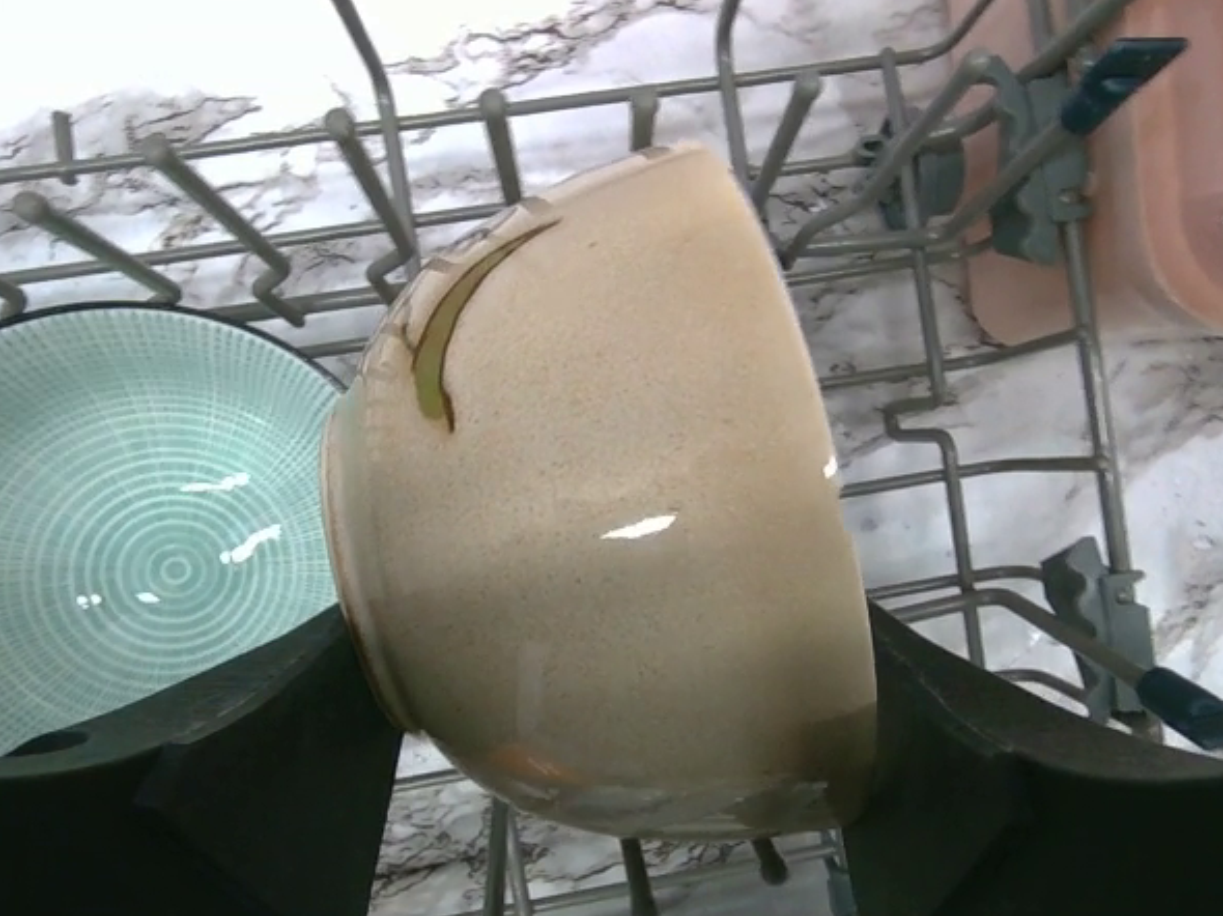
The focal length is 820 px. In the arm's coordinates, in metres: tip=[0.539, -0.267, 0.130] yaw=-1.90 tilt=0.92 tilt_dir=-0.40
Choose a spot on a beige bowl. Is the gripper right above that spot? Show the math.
Beige bowl: at (595, 562)
Spot straight below the gripper: (614, 593)
Offset right in the picture: about -0.005 m
Offset up in the picture: about 0.008 m
Picture right, in the arm's axes = (cos(yaw), sin(yaw)) = (cos(-1.90), sin(-1.90)) = (-0.323, -0.946)
Picture up, in the arm's axes = (-sin(yaw), cos(yaw)) = (0.946, -0.323)
Move = offset right * picture right + offset up * picture up = -0.005 * (-0.323, -0.946) + 0.008 * (0.946, -0.323) = (0.009, 0.002) m
Goal = tip + move = (0.539, -0.267) + (0.009, 0.002) = (0.548, -0.265) m
Length of the move = sqrt(0.009^2 + 0.002^2) = 0.009 m
Lined up (within 0.02 m)? 0.009 < 0.02, so yes
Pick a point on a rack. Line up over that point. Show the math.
Rack: at (904, 164)
Spot straight below the gripper: (614, 593)
Offset right in the picture: about 0.078 m
Offset up in the picture: about 0.107 m
Picture right, in the arm's axes = (cos(yaw), sin(yaw)) = (cos(-1.90), sin(-1.90)) = (-0.323, -0.946)
Picture up, in the arm's axes = (-sin(yaw), cos(yaw)) = (0.946, -0.323)
Move = offset right * picture right + offset up * picture up = 0.078 * (-0.323, -0.946) + 0.107 * (0.946, -0.323) = (0.076, -0.108) m
Goal = tip + move = (0.539, -0.267) + (0.076, -0.108) = (0.615, -0.375) m
Length of the move = sqrt(0.076^2 + (-0.108)^2) = 0.132 m
Lined up already (within 0.02 m)? 0.132 >= 0.02, so no
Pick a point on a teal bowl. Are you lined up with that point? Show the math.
Teal bowl: at (154, 544)
Spot straight below the gripper: (614, 593)
Offset right in the picture: about -0.109 m
Offset up in the picture: about 0.008 m
Picture right, in the arm's axes = (cos(yaw), sin(yaw)) = (cos(-1.90), sin(-1.90)) = (-0.323, -0.946)
Picture up, in the arm's axes = (-sin(yaw), cos(yaw)) = (0.946, -0.323)
Move = offset right * picture right + offset up * picture up = -0.109 * (-0.323, -0.946) + 0.008 * (0.946, -0.323) = (0.043, 0.101) m
Goal = tip + move = (0.539, -0.267) + (0.043, 0.101) = (0.582, -0.166) m
Length of the move = sqrt(0.043^2 + 0.101^2) = 0.110 m
Lined up (within 0.02 m)? 0.110 >= 0.02, so no
